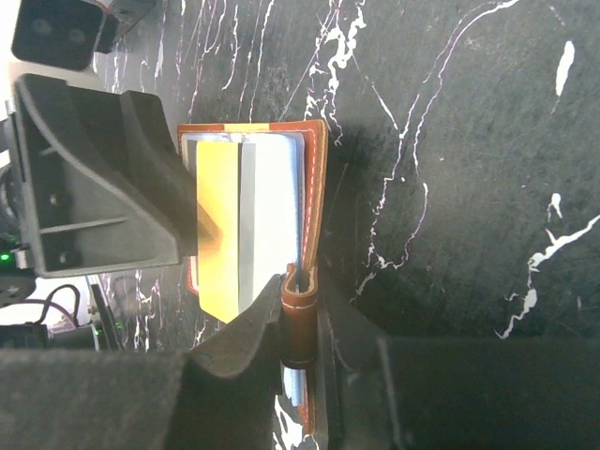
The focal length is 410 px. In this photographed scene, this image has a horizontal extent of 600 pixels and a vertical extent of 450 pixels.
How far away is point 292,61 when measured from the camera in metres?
0.16

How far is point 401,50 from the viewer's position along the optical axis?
115mm

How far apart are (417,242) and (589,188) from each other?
0.04 meters

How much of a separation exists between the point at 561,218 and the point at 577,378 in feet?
0.21

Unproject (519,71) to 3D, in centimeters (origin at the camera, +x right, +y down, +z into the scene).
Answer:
(4.9, -3.4, 8.9)

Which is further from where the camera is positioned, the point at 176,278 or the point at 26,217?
the point at 176,278

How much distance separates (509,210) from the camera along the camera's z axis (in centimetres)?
9.4

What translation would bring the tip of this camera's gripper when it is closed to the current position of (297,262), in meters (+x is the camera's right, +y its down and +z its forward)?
(0.005, -0.006, -0.007)

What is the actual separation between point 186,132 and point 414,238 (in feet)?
0.47

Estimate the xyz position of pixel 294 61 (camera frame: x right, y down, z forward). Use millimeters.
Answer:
(-2, -63, 157)

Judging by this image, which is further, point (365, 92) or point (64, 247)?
point (64, 247)

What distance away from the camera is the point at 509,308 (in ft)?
0.31

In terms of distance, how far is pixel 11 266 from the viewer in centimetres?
29.1

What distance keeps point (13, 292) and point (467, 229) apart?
332mm

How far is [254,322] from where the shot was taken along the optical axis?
93 mm

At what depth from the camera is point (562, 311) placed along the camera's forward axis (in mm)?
86

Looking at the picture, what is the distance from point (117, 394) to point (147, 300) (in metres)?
0.36

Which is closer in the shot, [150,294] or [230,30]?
[230,30]

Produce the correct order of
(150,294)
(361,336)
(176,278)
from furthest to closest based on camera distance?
(150,294) > (176,278) > (361,336)

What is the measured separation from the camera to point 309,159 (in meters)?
0.14

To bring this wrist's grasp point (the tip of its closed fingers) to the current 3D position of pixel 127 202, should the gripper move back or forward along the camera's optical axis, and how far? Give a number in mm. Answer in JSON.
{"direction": "forward", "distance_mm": 34}

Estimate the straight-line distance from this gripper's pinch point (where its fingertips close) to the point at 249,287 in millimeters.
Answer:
33

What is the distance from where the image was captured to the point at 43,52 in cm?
22.6

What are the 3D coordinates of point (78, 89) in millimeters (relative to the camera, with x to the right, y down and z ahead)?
(-120, -73, 220)

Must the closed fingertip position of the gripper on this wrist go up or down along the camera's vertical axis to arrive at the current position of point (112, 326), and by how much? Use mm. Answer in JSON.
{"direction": "down", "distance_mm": 114}

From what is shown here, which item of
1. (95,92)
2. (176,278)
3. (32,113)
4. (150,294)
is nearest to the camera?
(32,113)

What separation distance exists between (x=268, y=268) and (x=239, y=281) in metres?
0.03
